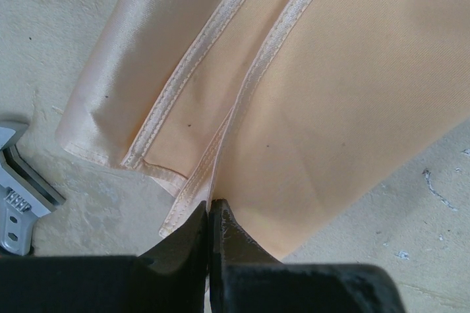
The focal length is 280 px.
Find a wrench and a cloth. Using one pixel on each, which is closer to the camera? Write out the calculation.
Wrench: at (28, 199), depth ≈ 19.1 cm
Cloth: at (267, 99), depth ≈ 13.4 cm
Depths: 13.4 < 19.1
Closer to the camera: cloth
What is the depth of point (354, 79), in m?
0.124
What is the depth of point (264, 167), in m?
0.150
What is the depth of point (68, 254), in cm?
23.5
